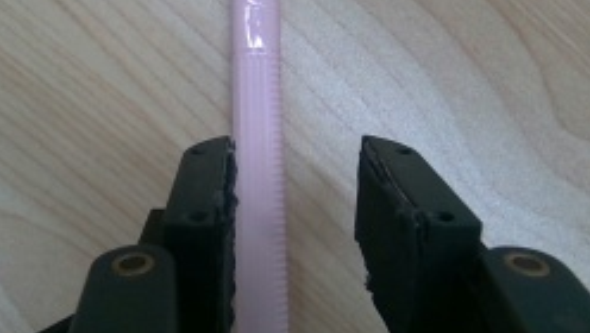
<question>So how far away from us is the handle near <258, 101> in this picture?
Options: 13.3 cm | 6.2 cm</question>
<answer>13.3 cm</answer>
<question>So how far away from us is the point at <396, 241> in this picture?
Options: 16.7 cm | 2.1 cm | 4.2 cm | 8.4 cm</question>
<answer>8.4 cm</answer>
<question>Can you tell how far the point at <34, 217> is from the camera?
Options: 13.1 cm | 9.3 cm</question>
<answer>13.1 cm</answer>
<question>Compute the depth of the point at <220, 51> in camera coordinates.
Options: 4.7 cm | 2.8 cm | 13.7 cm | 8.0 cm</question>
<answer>13.7 cm</answer>
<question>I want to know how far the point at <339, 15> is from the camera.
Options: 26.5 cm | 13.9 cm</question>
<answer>13.9 cm</answer>
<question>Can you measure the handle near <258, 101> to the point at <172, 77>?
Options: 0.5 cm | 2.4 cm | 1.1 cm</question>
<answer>2.4 cm</answer>
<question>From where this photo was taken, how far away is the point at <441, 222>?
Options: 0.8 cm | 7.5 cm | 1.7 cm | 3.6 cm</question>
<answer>7.5 cm</answer>
